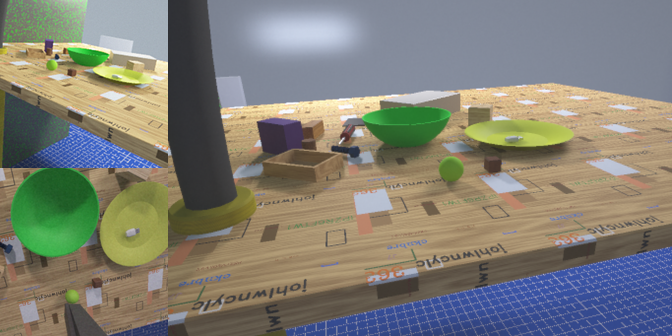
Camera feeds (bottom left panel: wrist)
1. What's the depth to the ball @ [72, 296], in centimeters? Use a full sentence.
The ball @ [72, 296] has a depth from the camera of 44.9 cm.
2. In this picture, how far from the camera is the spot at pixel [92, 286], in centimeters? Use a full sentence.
The estimated depth of the spot at pixel [92, 286] from the camera is 49.9 cm.
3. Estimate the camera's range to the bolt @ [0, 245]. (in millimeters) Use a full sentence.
The bolt @ [0, 245] appears at a camera distance of 359 mm.
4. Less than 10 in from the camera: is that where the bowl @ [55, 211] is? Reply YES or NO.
NO
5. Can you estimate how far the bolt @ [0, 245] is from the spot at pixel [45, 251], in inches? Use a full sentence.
The Euclidean distance from the spot at pixel [45, 251] to the bolt @ [0, 245] measures 3.8 in.
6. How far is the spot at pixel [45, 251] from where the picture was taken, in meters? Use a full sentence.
From the lens, the spot at pixel [45, 251] is about 0.371 m away.
